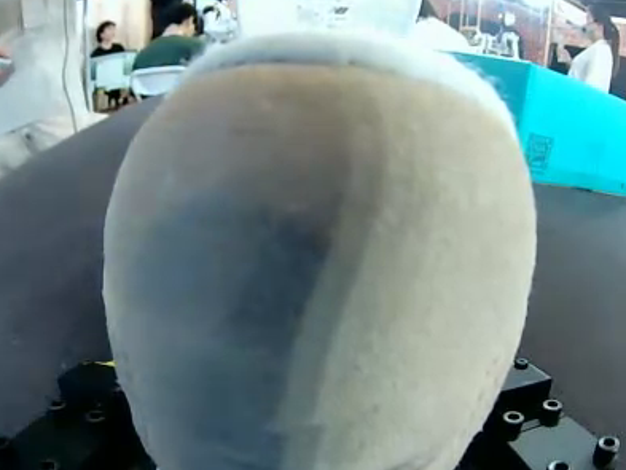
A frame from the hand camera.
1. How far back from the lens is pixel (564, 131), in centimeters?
approximately 30.6 cm
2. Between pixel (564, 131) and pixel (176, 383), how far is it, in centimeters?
approximately 44.2 cm
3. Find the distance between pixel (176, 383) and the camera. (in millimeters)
approximately 43 mm
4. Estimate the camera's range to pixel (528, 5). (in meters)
approximately 3.391 m
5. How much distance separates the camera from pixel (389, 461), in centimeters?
approximately 4.3 cm
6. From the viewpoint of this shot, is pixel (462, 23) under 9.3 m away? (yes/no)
yes
